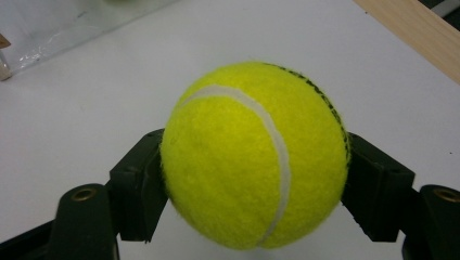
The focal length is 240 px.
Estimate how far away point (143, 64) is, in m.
0.22
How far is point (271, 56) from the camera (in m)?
0.23
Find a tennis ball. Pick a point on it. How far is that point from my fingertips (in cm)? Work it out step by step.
Where the fingertips would meet: pixel (248, 143), depth ≈ 11.2 cm
Tennis ball: pixel (254, 151), depth ≈ 6.2 cm
Forward = object depth - fingertip depth = 6.2 - 11.2 = -5.0 cm
Right of the fingertips ≈ -0.2 cm
Down from the fingertips ≈ -0.1 cm
Distance = sqrt(forward^2 + right^2 + down^2) = sqrt((-5.0)^2 + (-0.2)^2 + (-0.1)^2) = 5.0 cm
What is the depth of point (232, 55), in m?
0.23
